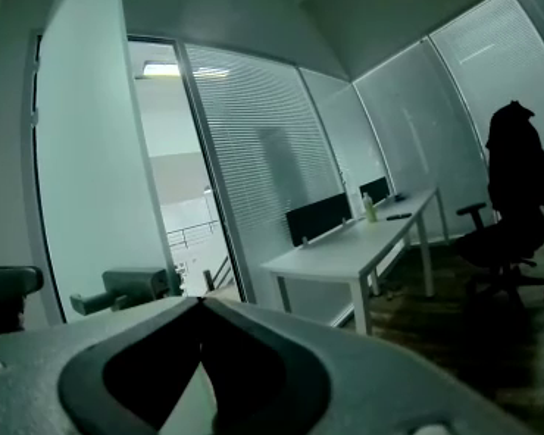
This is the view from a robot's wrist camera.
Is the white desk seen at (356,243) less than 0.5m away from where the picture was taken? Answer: no
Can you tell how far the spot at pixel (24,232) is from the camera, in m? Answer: 0.525m
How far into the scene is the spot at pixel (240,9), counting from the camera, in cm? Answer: 155.9cm
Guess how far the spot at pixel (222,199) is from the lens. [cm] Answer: 118.3cm
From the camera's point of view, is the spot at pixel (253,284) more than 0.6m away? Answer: yes
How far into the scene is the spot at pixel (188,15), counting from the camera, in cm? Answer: 117.3cm
